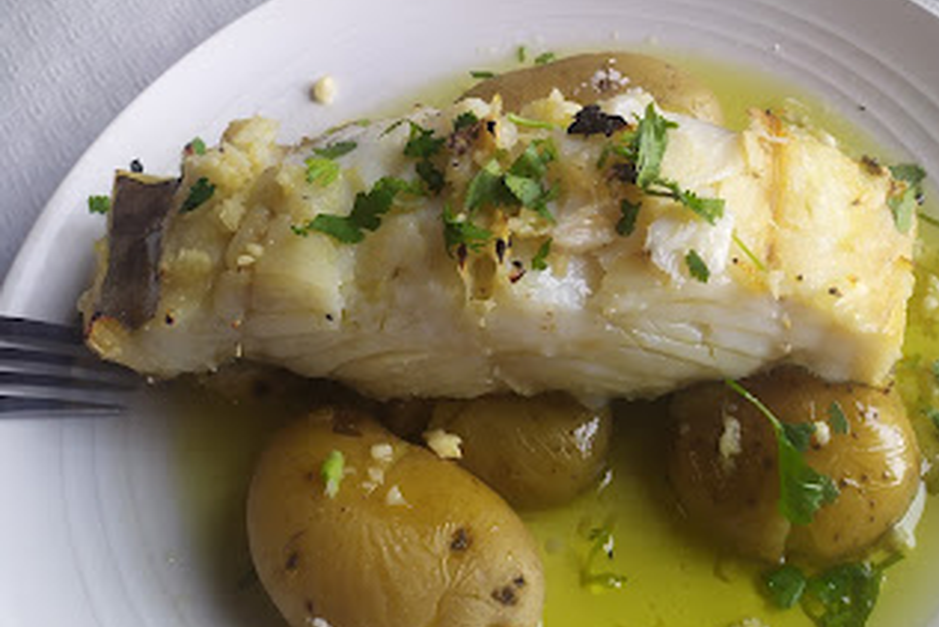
1. Depth reading at the boiled potato with skin seen at (393,560)?
I'd say 0.457 m.
2. Tell me how far it is between the grilled cod fillet seen at (509,257) and the boiled potato with skin seen at (393,560).
Straight line: 0.078 m.
3. The spot at (322,90) vs the spot at (649,283): is the first one nearer the camera?
no
4. More than 1 m between the camera and the grilled cod fillet seen at (509,257)?
no
5. Let me know the depth of the spot at (589,479).
0.499 m from the camera.
